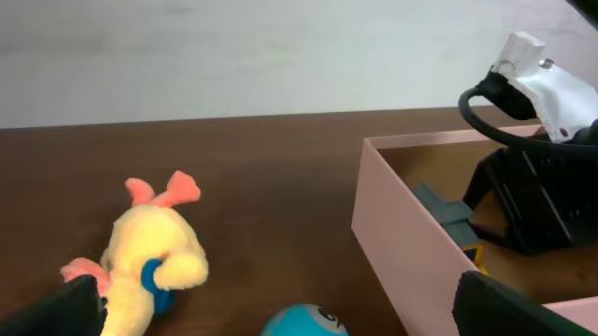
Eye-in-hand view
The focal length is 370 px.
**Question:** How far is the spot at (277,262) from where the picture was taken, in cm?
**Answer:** ~33.9 centimeters

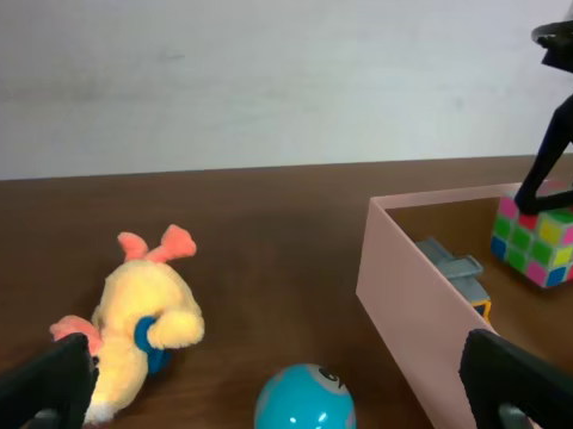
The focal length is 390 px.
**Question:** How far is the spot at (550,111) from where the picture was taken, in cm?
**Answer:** ~68.2 centimeters

